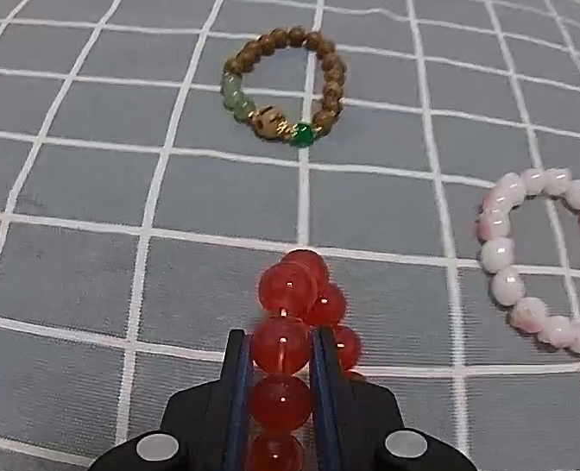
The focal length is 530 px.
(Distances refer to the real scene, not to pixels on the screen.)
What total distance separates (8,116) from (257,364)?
14.7cm

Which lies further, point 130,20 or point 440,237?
point 130,20

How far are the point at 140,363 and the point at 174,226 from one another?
4.7cm

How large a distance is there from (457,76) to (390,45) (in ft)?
0.115

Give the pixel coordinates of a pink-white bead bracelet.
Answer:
(551,259)

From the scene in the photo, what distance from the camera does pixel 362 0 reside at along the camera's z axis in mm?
260

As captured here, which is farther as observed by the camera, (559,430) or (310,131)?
(310,131)

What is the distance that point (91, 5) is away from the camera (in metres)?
0.232

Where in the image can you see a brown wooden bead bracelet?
(286, 91)

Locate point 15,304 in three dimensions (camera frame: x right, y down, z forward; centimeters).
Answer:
(-8.5, 2.2, 14.8)

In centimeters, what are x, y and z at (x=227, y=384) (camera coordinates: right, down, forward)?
(-1.2, 2.8, 9.6)

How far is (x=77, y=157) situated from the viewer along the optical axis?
0.180 metres

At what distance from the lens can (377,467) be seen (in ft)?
0.242

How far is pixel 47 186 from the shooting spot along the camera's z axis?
0.562 feet

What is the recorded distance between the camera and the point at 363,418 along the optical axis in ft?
0.279

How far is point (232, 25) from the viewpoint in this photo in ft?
0.766

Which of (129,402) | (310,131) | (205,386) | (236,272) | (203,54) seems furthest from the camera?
(203,54)

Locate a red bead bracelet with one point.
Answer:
[293, 293]

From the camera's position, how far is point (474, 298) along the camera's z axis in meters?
0.167

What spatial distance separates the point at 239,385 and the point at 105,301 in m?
0.073
